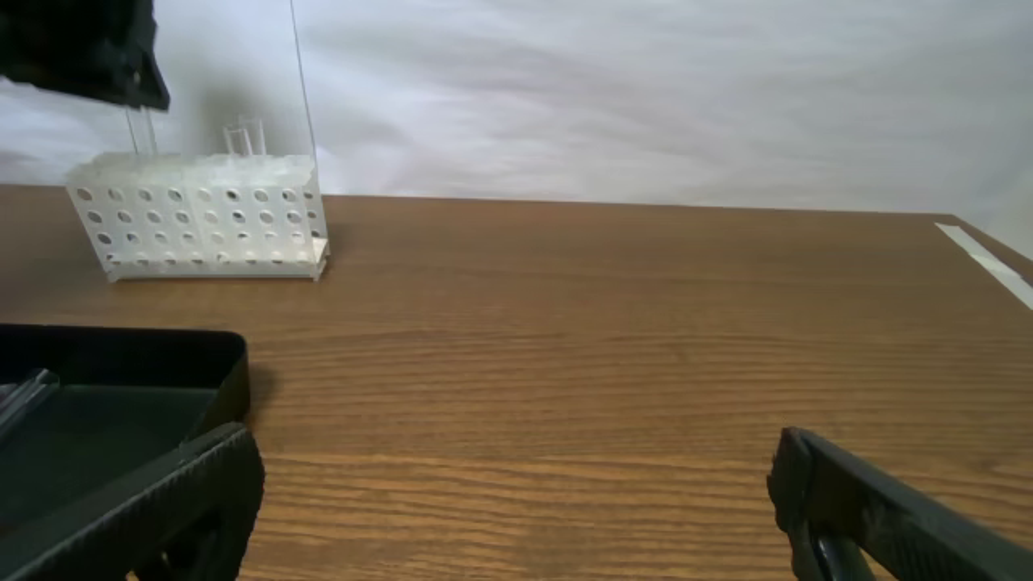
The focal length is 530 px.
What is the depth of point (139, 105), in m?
0.41
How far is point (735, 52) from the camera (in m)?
0.54
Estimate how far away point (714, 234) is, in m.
0.56
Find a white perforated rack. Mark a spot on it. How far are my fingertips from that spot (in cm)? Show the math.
Where the fingertips would meet: at (515, 458), depth ~ 9.9 cm
White perforated rack: at (217, 215), depth ~ 42.9 cm
Forward = object depth - fingertip depth = 42.9 - 9.9 = 33.0 cm
Right of the fingertips ~ -24.2 cm
Down from the fingertips ~ -9.6 cm
Straight-line distance = sqrt(forward**2 + right**2 + down**2) = sqrt(33.0**2 + (-24.2)**2 + (-9.6)**2) = 42.0 cm
